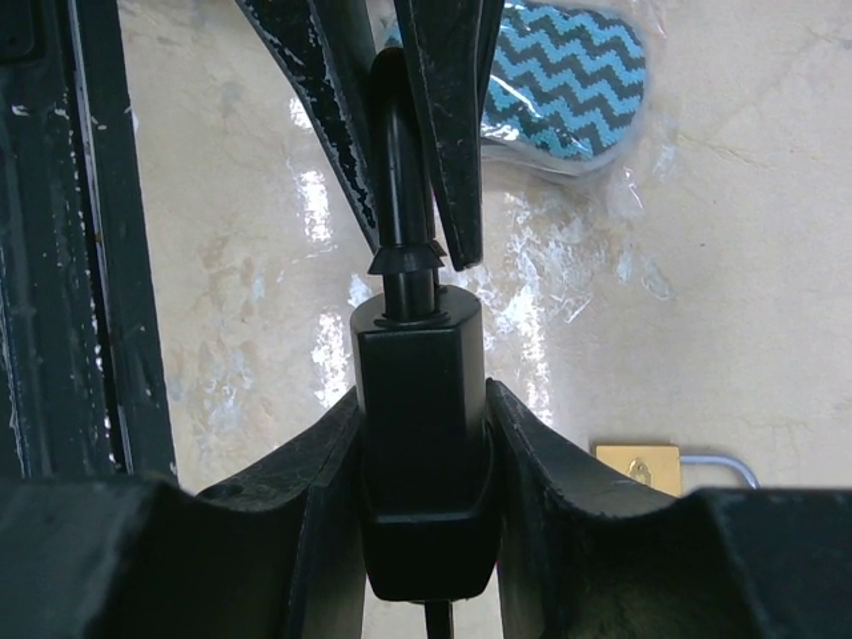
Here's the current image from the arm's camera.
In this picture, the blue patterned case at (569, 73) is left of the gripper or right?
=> Right, no doubt.
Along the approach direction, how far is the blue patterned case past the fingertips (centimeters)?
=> Still 19.7 cm.
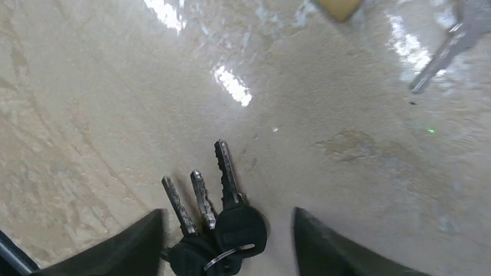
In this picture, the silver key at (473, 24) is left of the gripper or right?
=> Right, no doubt.
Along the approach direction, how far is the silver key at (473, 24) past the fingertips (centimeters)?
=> Still 3.6 cm.
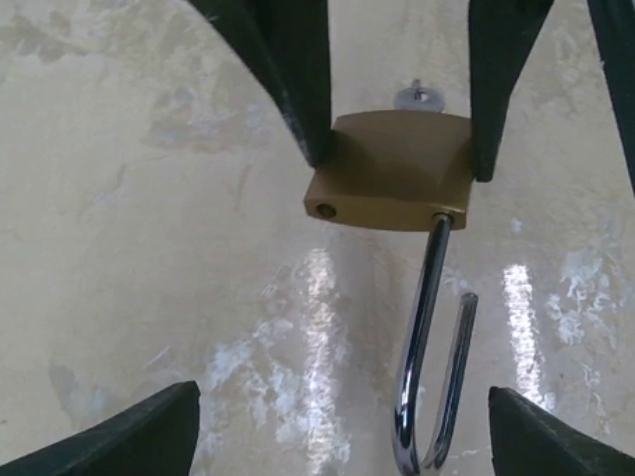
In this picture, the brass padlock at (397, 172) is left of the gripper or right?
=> Right, no doubt.
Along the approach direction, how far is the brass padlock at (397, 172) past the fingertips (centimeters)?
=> Still 8.0 cm.
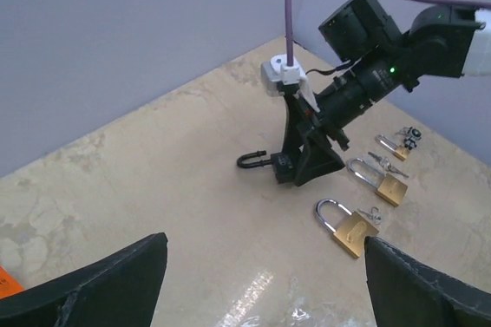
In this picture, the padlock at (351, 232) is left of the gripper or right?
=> Right, no doubt.
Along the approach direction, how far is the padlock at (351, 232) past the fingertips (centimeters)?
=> Still 20.8 cm.
